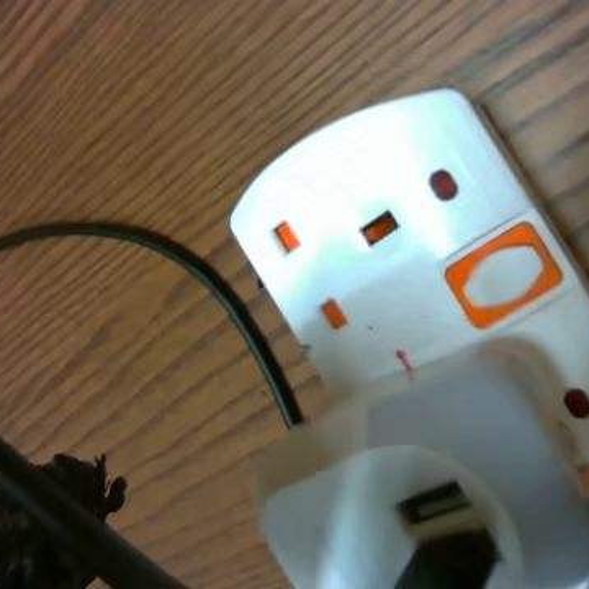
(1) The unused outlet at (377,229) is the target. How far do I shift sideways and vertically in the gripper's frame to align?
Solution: right by 0.3 cm / up by 3.4 cm
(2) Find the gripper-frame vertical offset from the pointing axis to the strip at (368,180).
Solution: up by 4.5 cm
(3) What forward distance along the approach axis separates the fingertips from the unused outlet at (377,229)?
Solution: 4.4 cm
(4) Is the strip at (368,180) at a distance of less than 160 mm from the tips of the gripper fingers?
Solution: yes
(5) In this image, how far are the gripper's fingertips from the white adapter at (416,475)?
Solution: 1.1 cm
